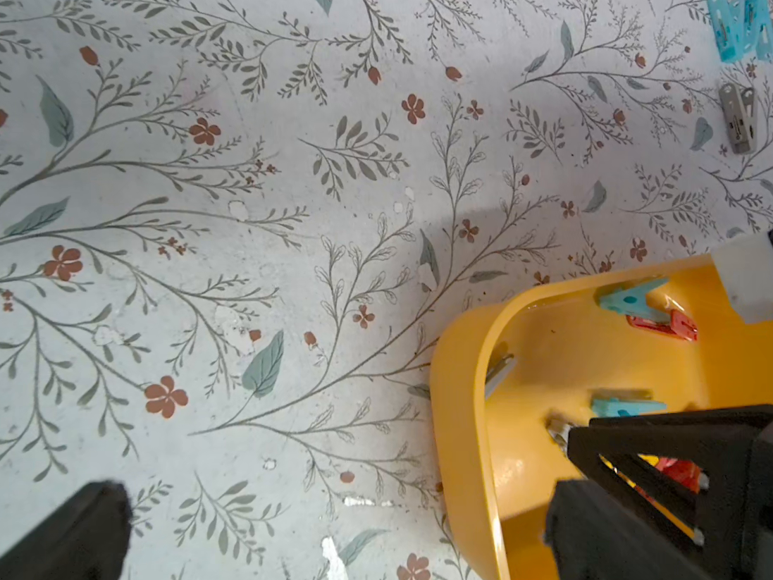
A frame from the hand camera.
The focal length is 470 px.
[request] What is the forward (approach-axis) distance from the jaw tips to the teal clothespin near <626, 302> (cm)?
[reply] 20.5 centimeters
[request] How far do the arm's fingertips sit from the shallow yellow plastic storage box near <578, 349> (cm)?
[reply] 26.3 centimeters
[request] Is the teal clothespin near <626, 302> to the gripper's left or to its right?
[reply] right
